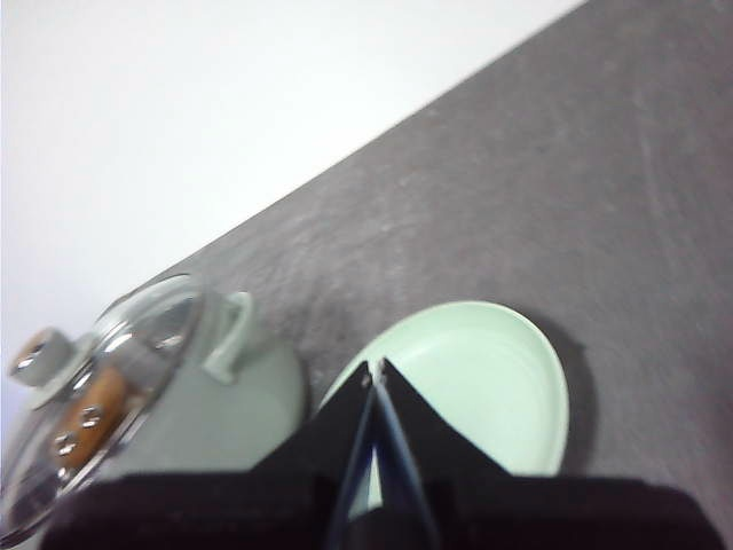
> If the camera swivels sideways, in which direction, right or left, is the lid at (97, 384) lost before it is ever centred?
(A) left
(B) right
(B) right
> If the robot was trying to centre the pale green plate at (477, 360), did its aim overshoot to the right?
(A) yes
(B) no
(B) no
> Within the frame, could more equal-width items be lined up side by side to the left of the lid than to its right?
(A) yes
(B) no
(B) no
